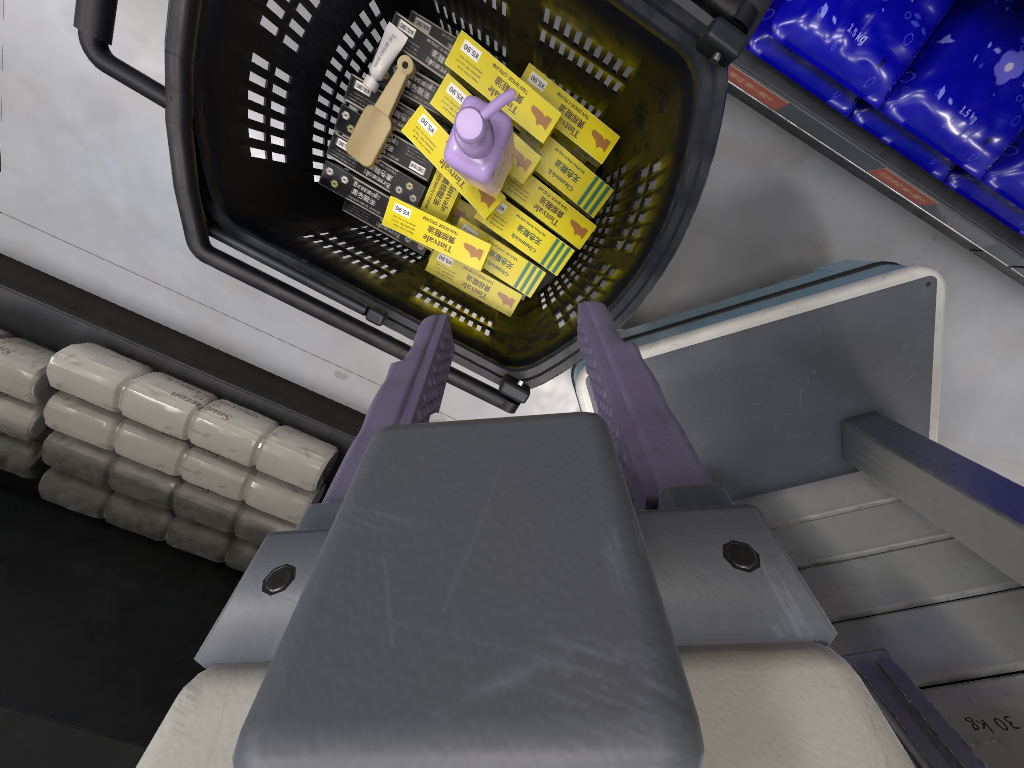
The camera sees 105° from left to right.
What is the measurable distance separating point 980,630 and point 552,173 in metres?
0.740

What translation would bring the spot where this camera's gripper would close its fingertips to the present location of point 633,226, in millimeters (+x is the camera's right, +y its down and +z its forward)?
(153, -175, 333)

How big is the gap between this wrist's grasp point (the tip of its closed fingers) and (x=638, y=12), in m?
0.368

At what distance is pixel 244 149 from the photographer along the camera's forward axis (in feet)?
1.467

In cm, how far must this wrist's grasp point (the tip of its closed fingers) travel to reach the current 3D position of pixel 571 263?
58.3

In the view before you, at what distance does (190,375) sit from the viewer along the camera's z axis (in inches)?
30.81

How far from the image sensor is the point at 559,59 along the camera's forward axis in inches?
18.71

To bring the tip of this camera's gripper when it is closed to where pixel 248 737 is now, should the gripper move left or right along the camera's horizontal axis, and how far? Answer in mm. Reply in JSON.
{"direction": "left", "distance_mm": 18}

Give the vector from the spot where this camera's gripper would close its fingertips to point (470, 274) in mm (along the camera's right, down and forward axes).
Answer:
(-65, -144, 438)

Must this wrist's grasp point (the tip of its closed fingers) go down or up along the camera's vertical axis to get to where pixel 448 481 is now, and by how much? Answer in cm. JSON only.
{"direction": "down", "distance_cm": 3.5}

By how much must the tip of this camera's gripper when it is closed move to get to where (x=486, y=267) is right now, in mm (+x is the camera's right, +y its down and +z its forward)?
(-40, -153, 434)

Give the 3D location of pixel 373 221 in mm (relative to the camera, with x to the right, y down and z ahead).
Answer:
(-216, -253, 615)

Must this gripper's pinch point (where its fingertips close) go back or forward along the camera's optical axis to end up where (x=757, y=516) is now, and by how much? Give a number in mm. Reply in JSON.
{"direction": "back", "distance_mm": 107}

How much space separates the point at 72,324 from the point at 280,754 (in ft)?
3.624

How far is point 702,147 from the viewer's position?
1.251ft

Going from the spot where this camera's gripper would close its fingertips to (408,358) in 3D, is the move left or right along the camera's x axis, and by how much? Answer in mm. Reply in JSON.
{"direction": "left", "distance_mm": 36}

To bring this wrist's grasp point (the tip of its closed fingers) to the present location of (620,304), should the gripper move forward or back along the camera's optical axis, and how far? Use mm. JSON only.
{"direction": "forward", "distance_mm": 271}

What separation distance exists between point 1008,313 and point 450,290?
3.660ft

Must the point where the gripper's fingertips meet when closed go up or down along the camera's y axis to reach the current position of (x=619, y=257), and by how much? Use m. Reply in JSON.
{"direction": "up", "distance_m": 0.138}

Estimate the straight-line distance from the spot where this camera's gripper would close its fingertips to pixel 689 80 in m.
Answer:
0.380
